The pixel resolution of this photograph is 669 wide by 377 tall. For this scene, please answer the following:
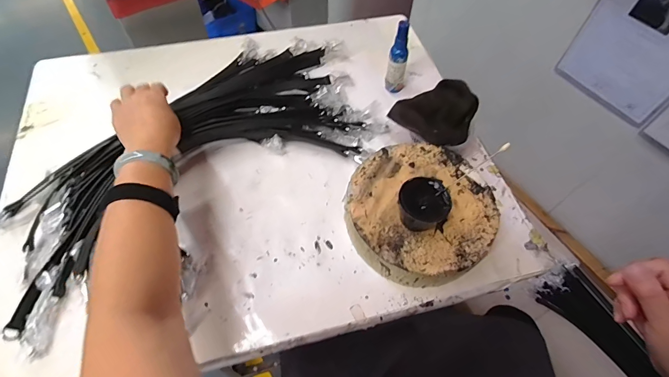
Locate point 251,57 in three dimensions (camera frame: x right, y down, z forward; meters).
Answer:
(-0.159, -0.250, 0.681)

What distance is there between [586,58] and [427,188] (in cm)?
58.6

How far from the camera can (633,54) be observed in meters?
0.679

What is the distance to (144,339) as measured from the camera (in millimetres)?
249

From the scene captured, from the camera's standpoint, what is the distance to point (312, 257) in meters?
0.489

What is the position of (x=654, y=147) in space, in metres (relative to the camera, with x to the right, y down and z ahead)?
(0.632, -0.082, 0.703)

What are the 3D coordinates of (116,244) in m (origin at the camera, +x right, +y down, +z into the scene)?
(-0.187, 0.048, 0.305)

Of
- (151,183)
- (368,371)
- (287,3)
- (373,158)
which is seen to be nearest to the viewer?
(151,183)

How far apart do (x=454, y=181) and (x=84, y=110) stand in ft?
2.024

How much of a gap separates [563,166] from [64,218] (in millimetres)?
1077

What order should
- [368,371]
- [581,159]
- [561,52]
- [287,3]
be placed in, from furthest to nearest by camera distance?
[287,3] > [581,159] > [561,52] > [368,371]

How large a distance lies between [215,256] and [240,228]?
0.051m

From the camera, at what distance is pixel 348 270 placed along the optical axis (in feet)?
1.580

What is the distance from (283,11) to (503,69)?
4.201 ft

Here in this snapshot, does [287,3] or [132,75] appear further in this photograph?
[287,3]

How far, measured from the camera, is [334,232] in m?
0.509

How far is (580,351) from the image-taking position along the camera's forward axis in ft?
2.775

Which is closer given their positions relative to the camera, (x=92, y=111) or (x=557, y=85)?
(x=92, y=111)

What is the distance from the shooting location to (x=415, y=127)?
0.534 m

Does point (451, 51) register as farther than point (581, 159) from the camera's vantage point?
Yes

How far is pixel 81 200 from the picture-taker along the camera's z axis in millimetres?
490

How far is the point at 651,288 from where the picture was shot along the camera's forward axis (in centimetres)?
30.1

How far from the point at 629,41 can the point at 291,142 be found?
2.198 ft
